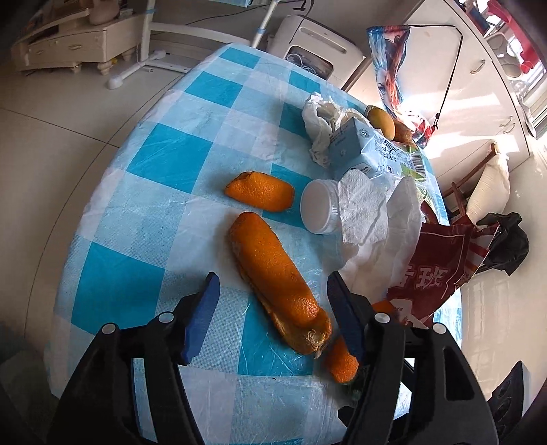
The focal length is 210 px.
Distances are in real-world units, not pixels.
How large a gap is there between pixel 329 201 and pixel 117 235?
0.14 m

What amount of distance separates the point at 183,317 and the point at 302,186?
5.81 inches

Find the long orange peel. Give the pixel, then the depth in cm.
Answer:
(277, 280), 12.3 cm

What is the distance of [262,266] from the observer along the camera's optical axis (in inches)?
4.90

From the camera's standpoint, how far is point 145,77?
71.9 cm

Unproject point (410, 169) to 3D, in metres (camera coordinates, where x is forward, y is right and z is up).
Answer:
(0.193, 0.155, 0.059)

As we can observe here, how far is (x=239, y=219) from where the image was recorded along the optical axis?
13.8 cm

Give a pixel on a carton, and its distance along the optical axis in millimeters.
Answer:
(355, 143), 165 millimeters

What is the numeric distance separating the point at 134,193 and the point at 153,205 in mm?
18

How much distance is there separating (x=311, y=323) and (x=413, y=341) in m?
0.07

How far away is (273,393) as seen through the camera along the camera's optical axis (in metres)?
0.10

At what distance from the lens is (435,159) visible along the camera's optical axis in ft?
2.94

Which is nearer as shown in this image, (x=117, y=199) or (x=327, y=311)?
(x=117, y=199)

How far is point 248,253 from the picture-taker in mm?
127

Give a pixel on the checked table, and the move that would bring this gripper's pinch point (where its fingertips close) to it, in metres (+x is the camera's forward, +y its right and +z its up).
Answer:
[153, 164], offset (0.007, -0.089, 0.078)

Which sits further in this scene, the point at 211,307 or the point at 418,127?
the point at 418,127

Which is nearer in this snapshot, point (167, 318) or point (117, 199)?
point (167, 318)

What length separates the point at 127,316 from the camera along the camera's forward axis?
0.09 metres

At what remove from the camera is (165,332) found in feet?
0.21

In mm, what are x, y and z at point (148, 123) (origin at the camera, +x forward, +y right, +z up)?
(147, -109, 87)
